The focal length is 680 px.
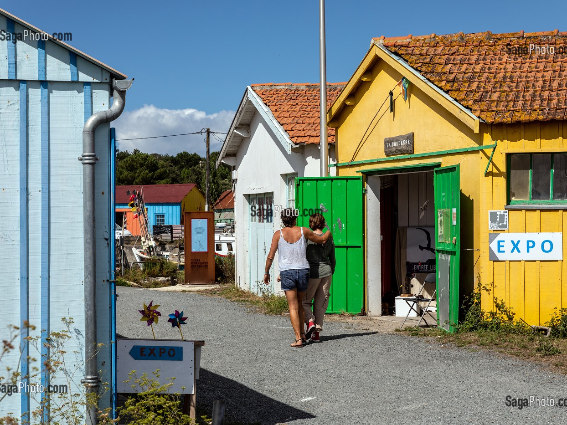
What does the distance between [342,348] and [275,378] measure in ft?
5.90

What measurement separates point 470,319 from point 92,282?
624 centimetres

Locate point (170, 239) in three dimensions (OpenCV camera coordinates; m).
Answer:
(-5.27, 1.28, 31.65)

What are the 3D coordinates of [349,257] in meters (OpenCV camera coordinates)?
(1.15, 0.78, 11.86)

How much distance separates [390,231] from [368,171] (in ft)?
6.67

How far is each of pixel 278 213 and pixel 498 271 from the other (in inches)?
236

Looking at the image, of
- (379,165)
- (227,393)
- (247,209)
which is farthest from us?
(247,209)

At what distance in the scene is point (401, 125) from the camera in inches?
443

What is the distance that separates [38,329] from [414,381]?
395 centimetres

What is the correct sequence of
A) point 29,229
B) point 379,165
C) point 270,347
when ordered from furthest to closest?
point 379,165 > point 270,347 > point 29,229

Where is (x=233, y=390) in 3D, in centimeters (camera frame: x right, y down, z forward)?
(-52, 182, 695)

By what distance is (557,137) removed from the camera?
930 centimetres

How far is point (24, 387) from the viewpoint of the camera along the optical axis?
4957 millimetres

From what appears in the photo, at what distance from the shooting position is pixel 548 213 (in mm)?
9415

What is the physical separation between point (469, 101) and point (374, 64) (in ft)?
8.68

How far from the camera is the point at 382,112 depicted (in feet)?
38.5

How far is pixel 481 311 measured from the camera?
9.62 m

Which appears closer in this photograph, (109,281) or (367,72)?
(109,281)

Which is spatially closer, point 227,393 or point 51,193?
point 51,193

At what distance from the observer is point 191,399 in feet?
18.0

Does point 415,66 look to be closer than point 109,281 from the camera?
No

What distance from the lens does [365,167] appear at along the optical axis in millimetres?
11994

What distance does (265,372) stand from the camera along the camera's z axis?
7782 mm
